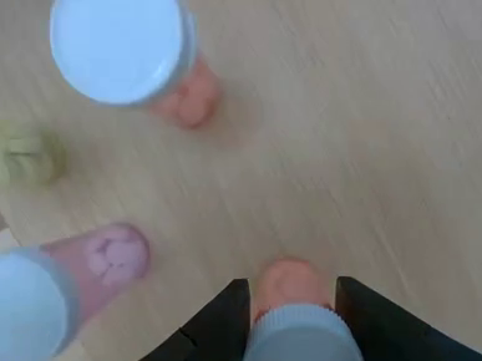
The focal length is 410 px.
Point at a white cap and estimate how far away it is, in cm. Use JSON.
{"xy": [303, 359], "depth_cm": 7.5}
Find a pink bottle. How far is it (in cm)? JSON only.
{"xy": [31, 293], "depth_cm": 8.2}
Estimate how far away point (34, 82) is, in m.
0.134
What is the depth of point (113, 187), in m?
0.138
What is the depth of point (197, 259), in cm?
14.0
